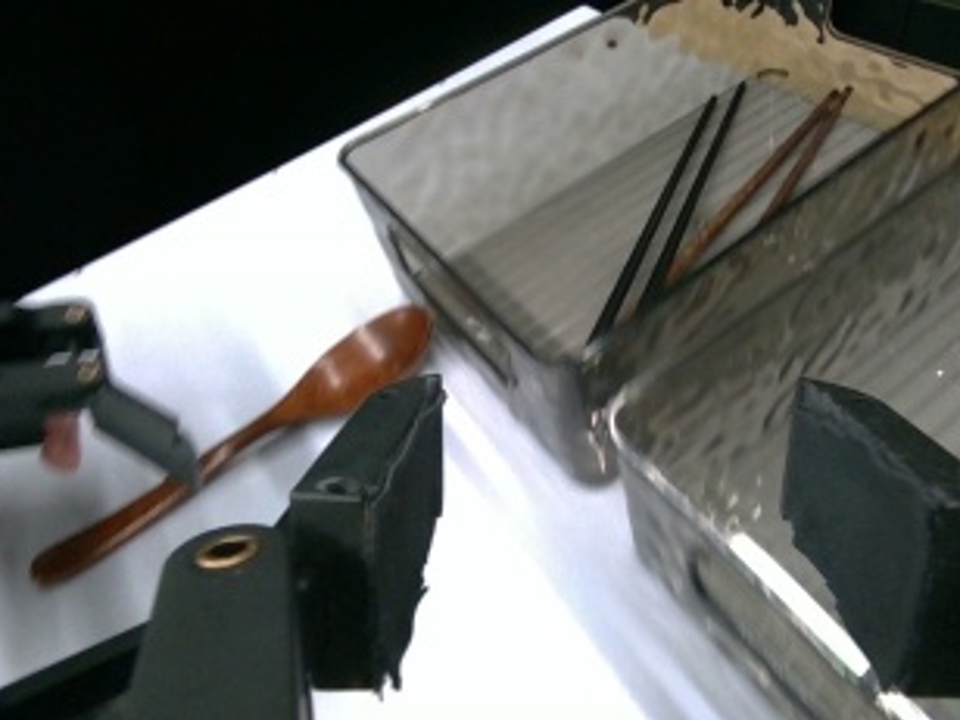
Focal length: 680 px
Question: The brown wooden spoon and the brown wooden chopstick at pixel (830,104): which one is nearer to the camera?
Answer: The brown wooden spoon.

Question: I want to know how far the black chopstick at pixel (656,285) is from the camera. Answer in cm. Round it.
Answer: About 30 centimetres.

